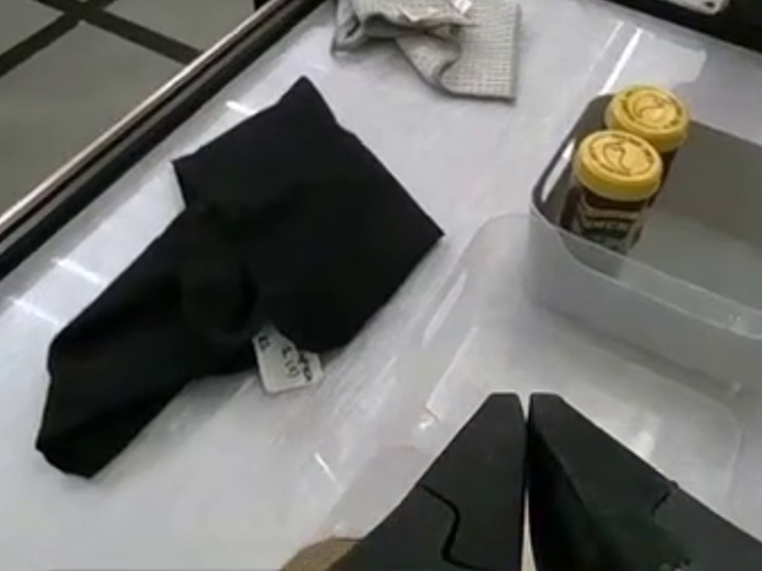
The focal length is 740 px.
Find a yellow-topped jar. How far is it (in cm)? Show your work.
Location: (615, 184)
Edges: (588, 239), (631, 134)
Size in the image = sqrt((631 - 588)**2 + (239 - 134)**2) = 113 px
Physical size ~ 6.5 cm
Depth = focal length * physical size / size in the image = 740 * 6.5 / 113 = 42.6 cm
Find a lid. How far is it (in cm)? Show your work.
Location: (645, 114)
Edges: (614, 98), (686, 131)
Size in the image = sqrt((686 - 614)**2 + (131 - 98)**2) = 79 px
Physical size ~ 4.8 cm
Depth = focal length * physical size / size in the image = 740 * 4.8 / 79 = 45.0 cm
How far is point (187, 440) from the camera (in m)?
0.419
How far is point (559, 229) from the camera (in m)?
0.424
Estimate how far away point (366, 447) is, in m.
0.425
